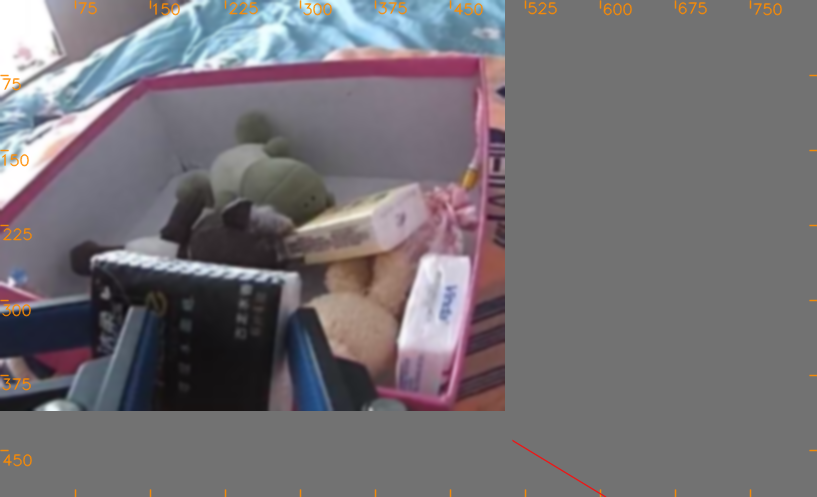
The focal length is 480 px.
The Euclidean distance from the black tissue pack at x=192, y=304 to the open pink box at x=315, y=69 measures 25 cm.
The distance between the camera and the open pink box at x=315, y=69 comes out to 33 cm.
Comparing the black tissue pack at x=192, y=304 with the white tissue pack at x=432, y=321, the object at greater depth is the white tissue pack.
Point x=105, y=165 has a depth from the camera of 38 cm.
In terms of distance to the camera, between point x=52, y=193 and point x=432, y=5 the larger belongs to point x=432, y=5.
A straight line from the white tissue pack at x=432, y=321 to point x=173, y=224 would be 18 cm long.
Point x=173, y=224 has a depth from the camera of 30 cm.
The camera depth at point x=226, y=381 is 12 cm.
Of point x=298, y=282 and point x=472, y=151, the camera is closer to point x=298, y=282.
